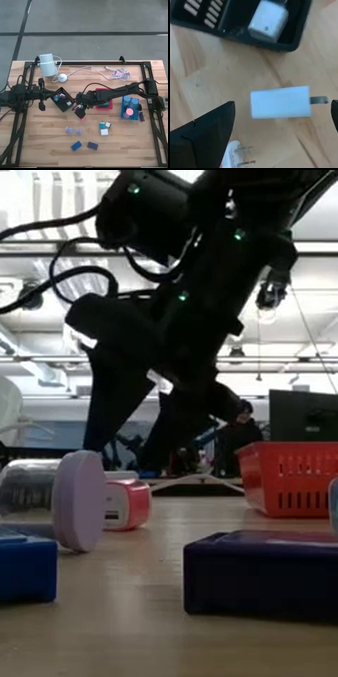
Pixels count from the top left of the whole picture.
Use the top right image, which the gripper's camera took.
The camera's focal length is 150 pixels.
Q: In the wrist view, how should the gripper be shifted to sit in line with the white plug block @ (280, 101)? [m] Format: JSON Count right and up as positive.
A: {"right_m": -0.004, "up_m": 0.001}
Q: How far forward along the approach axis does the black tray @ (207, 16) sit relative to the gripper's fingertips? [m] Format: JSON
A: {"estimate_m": 0.072}
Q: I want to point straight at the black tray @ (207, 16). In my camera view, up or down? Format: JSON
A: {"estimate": "up"}
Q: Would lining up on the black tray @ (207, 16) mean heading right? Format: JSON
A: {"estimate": false}
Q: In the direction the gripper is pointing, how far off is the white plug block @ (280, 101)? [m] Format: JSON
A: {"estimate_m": 0.010}
